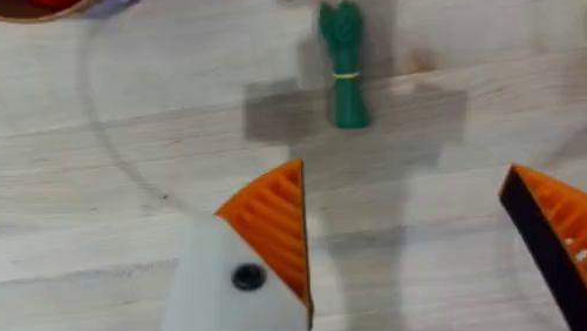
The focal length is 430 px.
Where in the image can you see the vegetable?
(342, 66)

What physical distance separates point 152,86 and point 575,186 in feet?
1.24

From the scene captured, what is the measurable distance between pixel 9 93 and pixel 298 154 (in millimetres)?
249

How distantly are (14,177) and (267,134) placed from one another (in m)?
0.23

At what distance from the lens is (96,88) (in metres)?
0.36

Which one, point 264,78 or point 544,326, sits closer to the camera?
point 264,78

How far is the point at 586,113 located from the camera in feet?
1.19

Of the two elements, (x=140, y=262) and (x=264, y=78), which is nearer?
(x=264, y=78)

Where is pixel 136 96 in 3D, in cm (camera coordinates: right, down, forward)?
(-13.2, -5.7, 36.4)

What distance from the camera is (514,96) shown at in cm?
36.1

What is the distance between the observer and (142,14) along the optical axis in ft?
1.15

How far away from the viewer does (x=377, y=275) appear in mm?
396

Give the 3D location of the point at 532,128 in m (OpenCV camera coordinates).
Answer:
(0.206, -0.032, 0.366)

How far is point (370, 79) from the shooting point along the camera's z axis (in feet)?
1.18

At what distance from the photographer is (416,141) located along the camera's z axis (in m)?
0.37

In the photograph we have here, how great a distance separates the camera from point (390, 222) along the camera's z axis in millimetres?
385

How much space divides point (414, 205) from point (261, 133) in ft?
0.49
